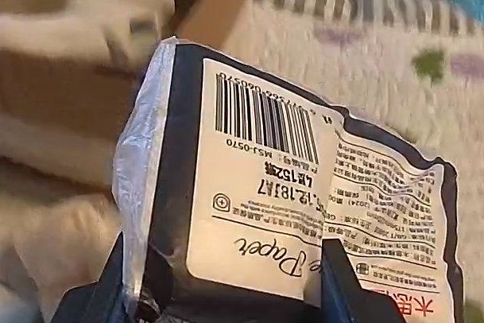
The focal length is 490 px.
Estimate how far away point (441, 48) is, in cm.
35.9
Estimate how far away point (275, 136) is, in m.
0.119
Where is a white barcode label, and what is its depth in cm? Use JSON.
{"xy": [246, 112], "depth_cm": 12.0}
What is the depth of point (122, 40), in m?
0.274
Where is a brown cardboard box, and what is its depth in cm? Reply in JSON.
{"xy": [56, 115], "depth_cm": 22.2}
